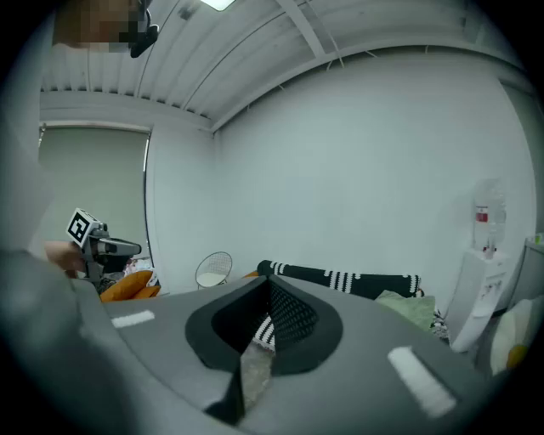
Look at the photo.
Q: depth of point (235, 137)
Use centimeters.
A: Point (235, 137) sits about 185.6cm away.
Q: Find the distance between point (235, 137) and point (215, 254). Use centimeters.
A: It's about 195.1cm.
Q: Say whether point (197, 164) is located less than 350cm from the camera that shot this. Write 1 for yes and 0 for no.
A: 1
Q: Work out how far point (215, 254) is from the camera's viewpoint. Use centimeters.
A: Roughly 197.8cm from the viewpoint.
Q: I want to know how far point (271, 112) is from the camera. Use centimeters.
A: 146.1cm or so.
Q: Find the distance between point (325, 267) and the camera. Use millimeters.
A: Depth: 1195mm.
